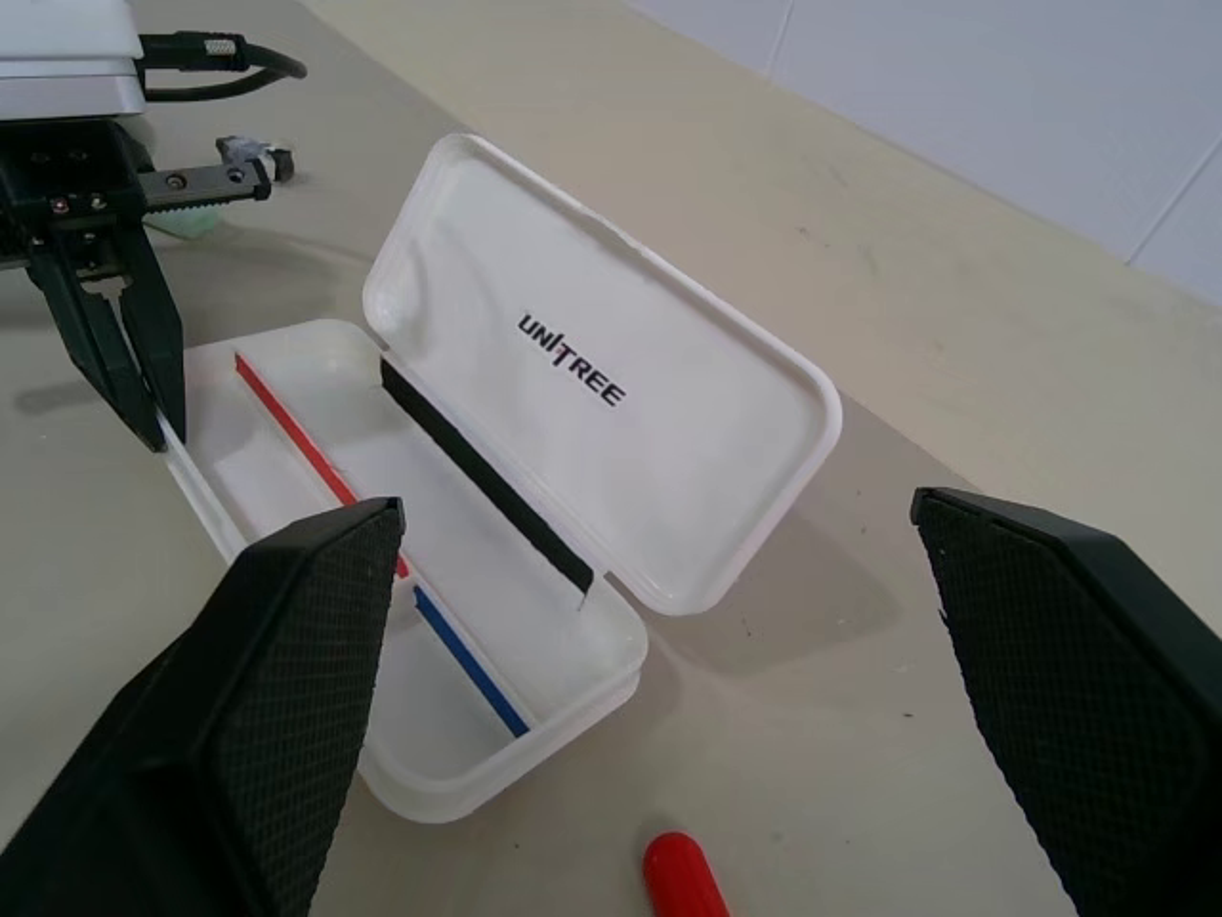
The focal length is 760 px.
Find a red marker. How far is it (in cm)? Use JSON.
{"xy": [680, 883], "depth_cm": 19.3}
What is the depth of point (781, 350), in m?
0.20
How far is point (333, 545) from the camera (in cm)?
7.8
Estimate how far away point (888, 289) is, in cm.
47.9
